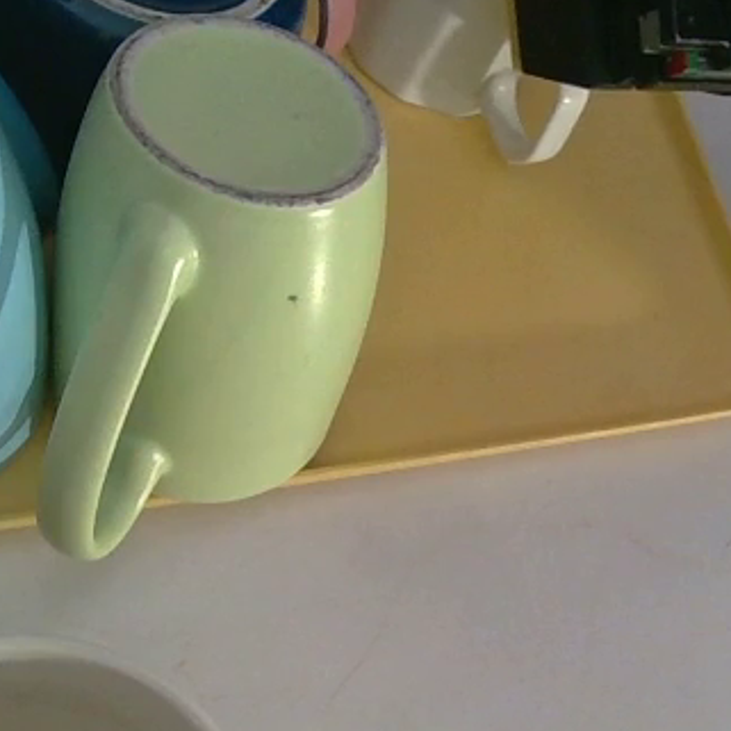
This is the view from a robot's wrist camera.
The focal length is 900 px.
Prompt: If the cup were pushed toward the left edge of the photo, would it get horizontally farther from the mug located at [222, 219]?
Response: no

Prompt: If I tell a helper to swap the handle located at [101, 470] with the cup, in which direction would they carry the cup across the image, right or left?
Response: left

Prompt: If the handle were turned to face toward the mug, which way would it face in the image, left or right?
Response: right

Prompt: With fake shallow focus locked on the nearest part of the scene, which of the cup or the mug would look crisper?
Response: the mug

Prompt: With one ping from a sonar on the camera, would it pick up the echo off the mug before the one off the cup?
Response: yes

